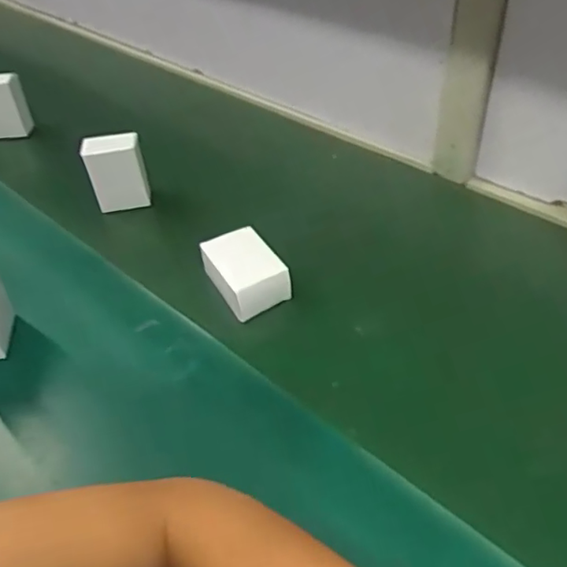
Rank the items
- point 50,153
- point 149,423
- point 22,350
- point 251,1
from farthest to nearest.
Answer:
point 251,1 → point 50,153 → point 22,350 → point 149,423

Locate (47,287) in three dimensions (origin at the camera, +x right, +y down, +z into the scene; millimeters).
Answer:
(-271, 5, 660)

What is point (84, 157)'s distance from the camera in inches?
28.51

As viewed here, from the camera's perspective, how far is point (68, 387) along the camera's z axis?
57.0 cm

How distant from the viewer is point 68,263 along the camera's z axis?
2.254 ft

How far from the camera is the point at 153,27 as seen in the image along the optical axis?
4.100 ft

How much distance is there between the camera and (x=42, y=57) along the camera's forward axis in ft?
4.33

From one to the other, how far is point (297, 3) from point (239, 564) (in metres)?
0.99

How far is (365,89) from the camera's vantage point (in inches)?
50.46

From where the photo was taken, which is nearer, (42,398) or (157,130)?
(42,398)

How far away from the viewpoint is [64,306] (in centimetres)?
63.9

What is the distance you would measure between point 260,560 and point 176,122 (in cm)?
83.8

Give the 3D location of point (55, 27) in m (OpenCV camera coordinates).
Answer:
(-0.525, -0.590, 1.323)

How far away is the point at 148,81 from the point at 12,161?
28.4cm

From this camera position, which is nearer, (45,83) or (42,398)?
(42,398)

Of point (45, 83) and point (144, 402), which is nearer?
point (144, 402)

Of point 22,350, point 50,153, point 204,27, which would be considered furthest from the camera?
point 204,27

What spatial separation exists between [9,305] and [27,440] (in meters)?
0.17

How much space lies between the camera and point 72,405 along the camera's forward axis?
558 millimetres

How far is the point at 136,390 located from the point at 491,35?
0.54 m

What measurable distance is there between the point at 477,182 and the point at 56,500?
0.64m

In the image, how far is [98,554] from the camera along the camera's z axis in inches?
12.06

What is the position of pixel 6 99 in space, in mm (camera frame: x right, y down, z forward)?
(-441, -293, 916)
